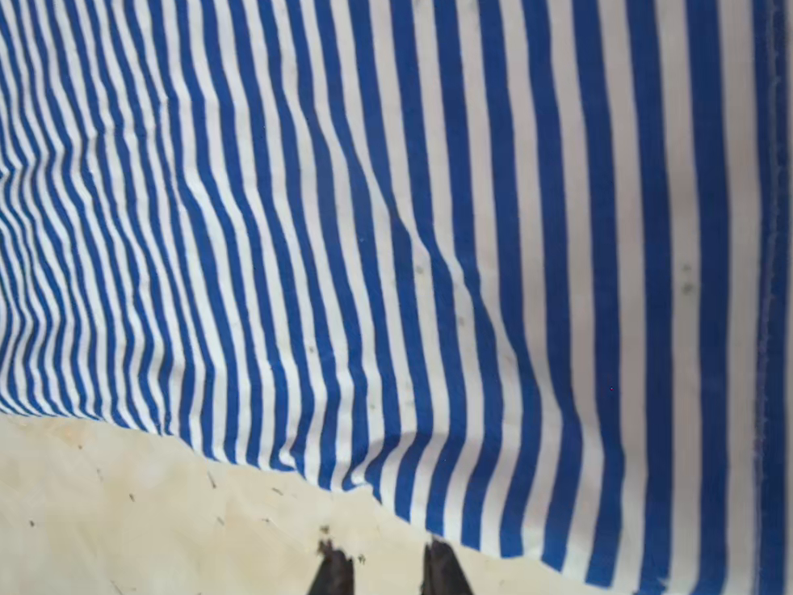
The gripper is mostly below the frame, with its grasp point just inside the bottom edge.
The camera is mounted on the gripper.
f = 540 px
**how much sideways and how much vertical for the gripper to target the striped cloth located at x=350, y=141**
Left by 0.7 cm / up by 5.4 cm

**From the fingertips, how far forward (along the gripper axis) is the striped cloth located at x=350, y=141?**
6.7 cm

